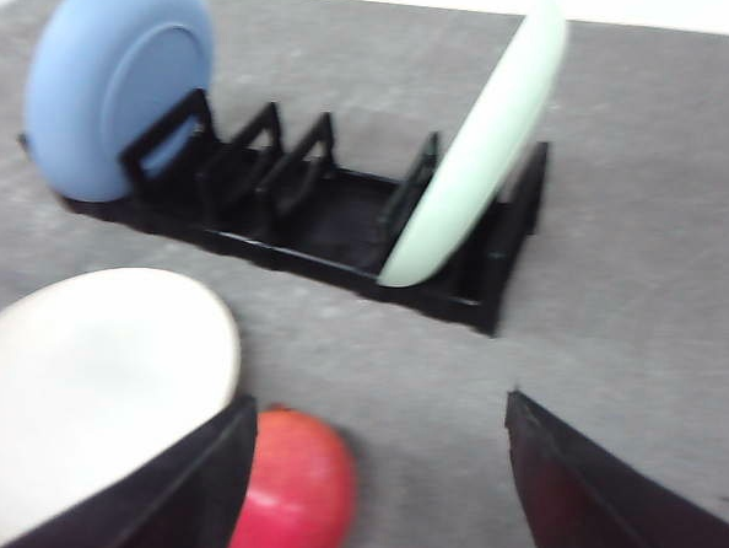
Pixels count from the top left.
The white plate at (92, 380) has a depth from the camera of 38.3 cm.
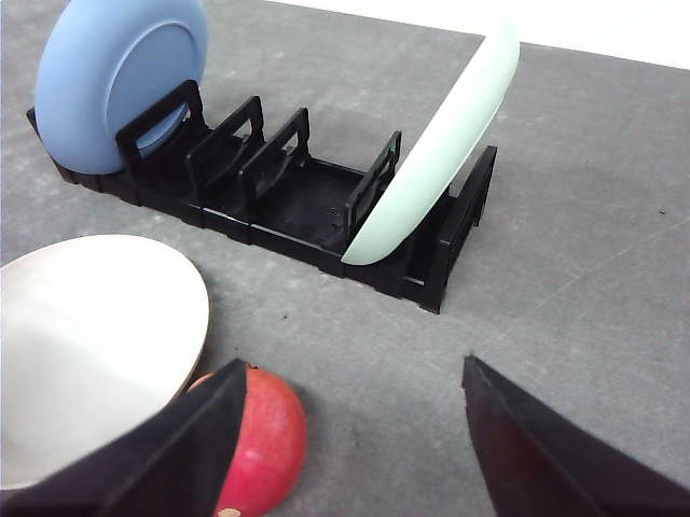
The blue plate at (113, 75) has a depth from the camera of 36.7 cm.
